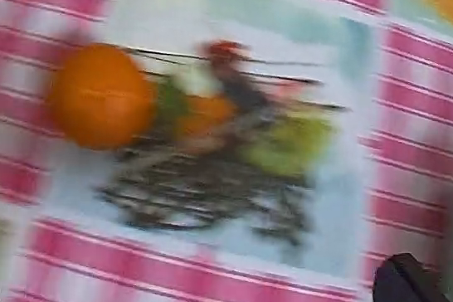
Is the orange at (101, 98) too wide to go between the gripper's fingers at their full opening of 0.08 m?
no
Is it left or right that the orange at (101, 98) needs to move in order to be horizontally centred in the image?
right
